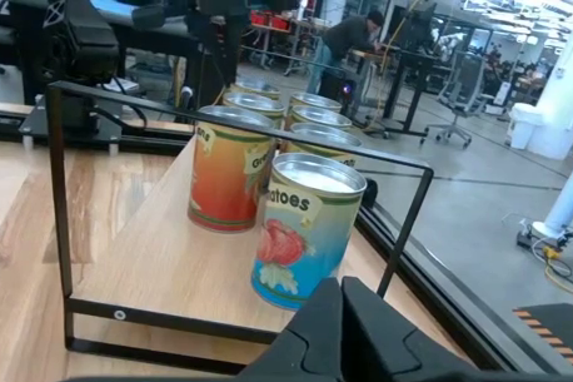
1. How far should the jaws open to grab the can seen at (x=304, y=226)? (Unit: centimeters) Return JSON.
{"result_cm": 6.1}
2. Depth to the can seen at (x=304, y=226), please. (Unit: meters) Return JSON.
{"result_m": 0.271}
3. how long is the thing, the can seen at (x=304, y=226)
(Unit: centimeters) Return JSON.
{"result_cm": 11.6}
